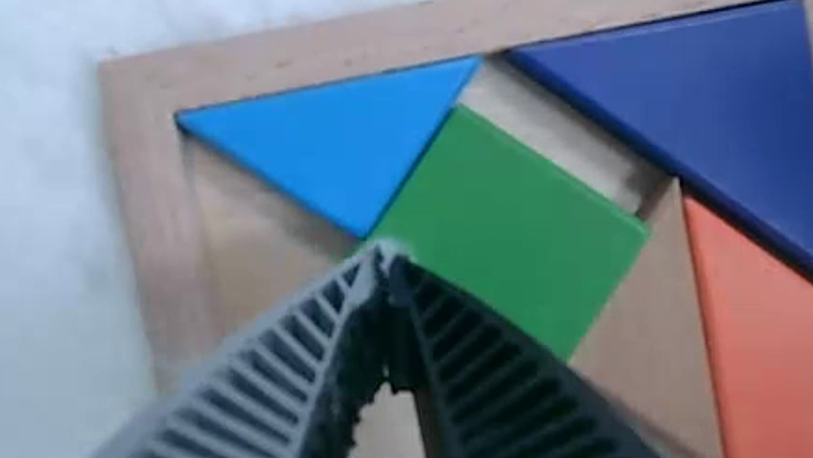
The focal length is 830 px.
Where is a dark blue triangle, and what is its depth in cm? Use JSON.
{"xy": [702, 102], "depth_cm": 13.4}
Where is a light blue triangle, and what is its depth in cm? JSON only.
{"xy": [332, 139], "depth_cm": 12.9}
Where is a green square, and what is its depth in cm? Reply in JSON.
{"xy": [517, 227], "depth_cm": 12.9}
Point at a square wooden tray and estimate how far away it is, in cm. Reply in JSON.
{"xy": [139, 223], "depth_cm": 13.0}
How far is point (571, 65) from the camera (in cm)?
13.3
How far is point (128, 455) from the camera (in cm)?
8.6
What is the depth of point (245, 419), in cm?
9.3
